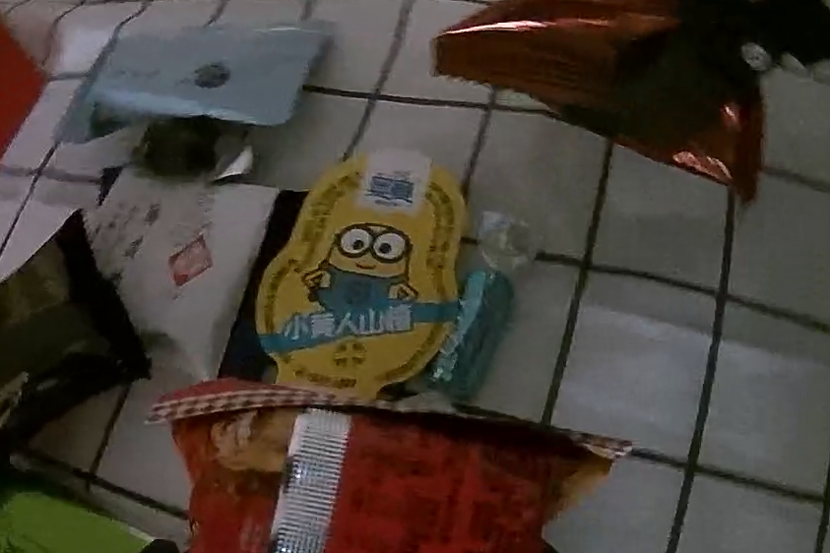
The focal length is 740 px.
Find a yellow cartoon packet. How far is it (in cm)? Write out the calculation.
Pixel: (358, 293)
Opposite edges: (278, 255), (456, 285)
Apparent size = √((456 - 278)² + (285 - 255)²) = 181 px
Physical size ≈ 4.8 cm
Depth = focal length · physical size / apparent size = 740 · 4.8 / 181 = 19.6 cm
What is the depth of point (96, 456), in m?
0.200
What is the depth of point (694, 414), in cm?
16.8
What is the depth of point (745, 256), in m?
0.179
